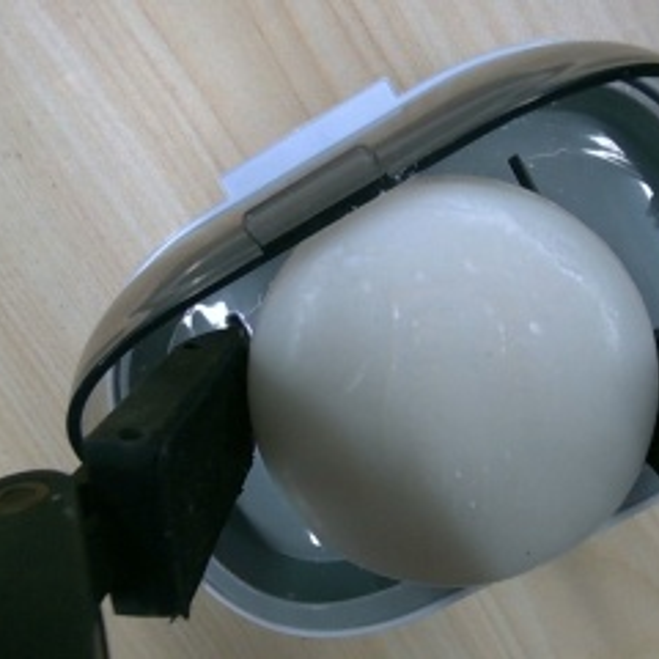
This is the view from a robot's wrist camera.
Input: which way does the round white soap need to move to get to the grey oval dish at (558, 138)? left or right?
Output: right
Input: Is the round white soap too wide to fit between gripper fingers opened all the way to 10 centimetres? Answer yes or no.
Output: no
Input: If the robot picked up the round white soap, which way would it have to carry it in the image to reach the grey oval dish at (558, 138), down or up?
Output: up
